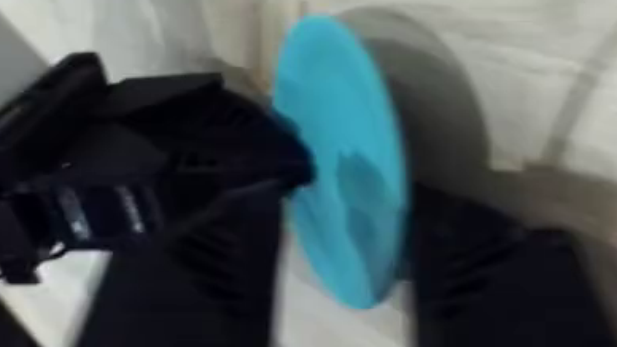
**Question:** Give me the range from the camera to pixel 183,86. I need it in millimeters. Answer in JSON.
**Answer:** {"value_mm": 273}

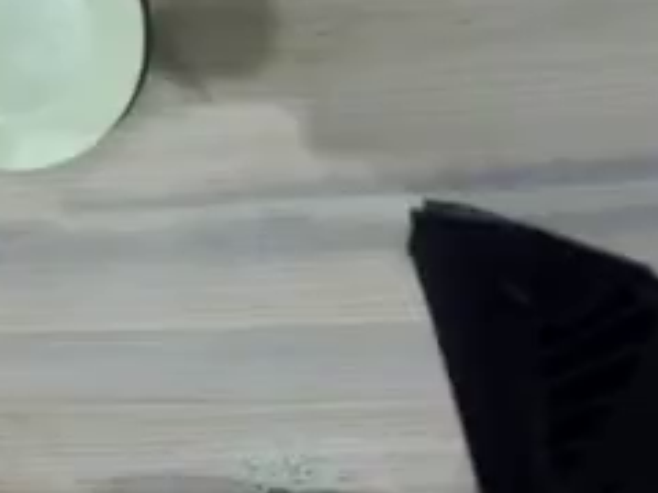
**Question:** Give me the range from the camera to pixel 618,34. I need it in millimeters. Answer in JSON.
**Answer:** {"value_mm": 386}

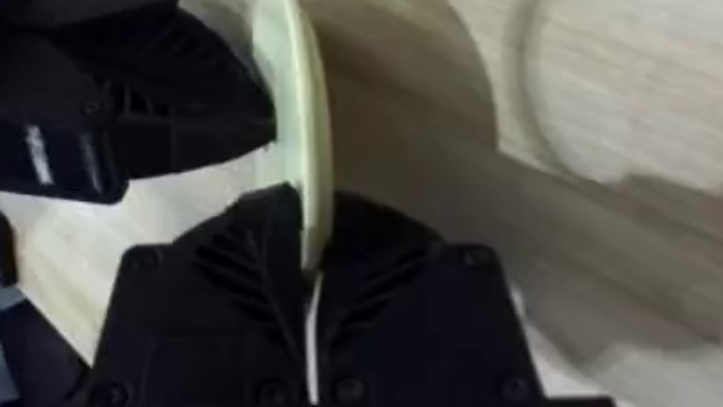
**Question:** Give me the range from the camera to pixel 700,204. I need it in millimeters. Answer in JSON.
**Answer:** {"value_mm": 173}

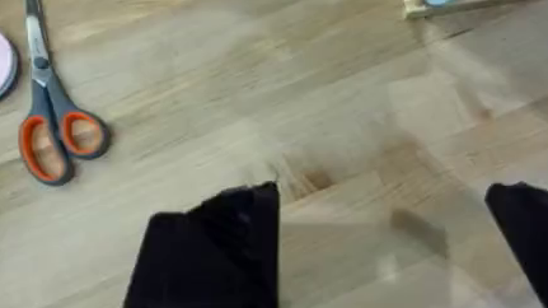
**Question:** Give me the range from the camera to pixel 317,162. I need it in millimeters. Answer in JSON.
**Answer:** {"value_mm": 428}

